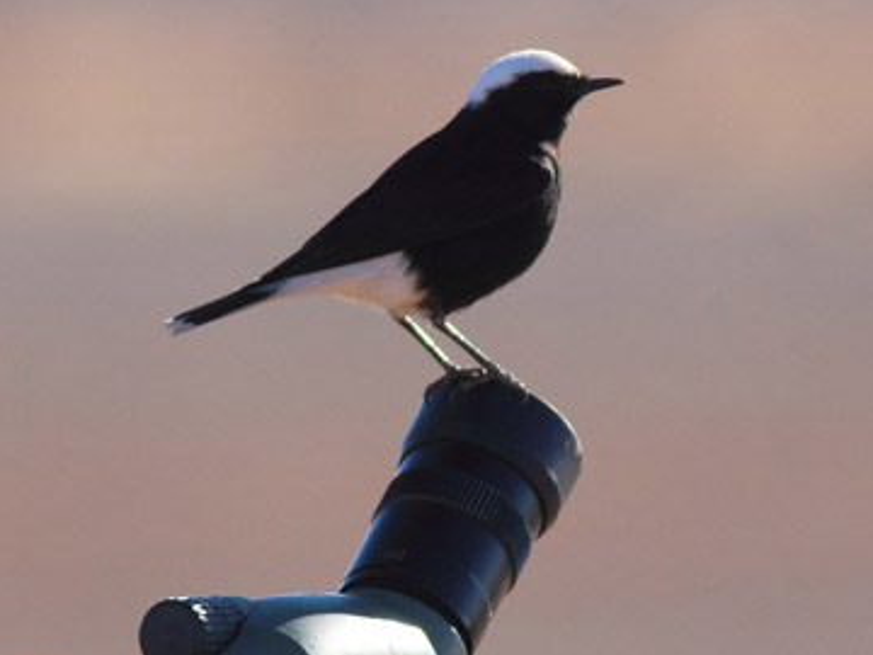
camera proximity the spot at pixel 534,452 vs the spot at pixel 401,236:
The spot at pixel 534,452.
depth at the ribbed focus ring at 466,505:
1059 mm.
camera depth of the spot at pixel 391,559:
1040 mm.
the spot at pixel 534,452 → the spot at pixel 469,505 length:
34 mm.
distance camera to the spot at pixel 469,505:
1059 mm.
